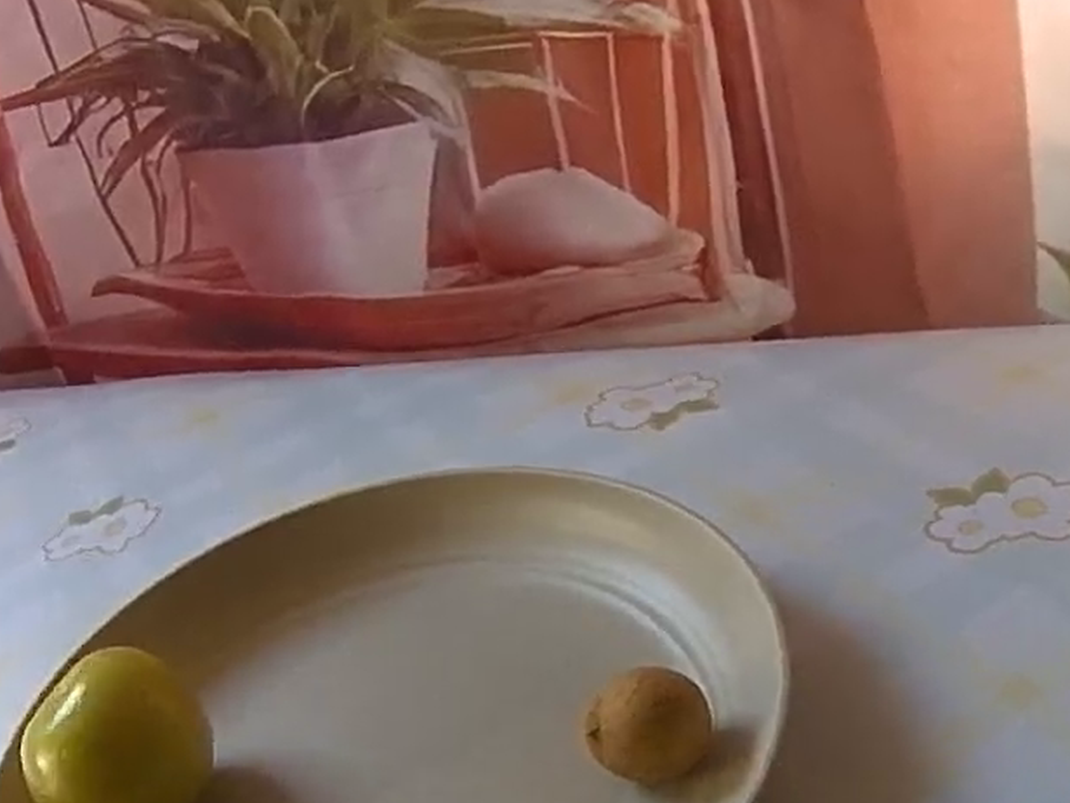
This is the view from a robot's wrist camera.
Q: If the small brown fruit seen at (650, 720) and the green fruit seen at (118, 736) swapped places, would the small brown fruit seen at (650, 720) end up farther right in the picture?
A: no
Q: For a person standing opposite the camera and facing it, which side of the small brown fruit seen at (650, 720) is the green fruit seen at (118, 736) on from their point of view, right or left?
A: right
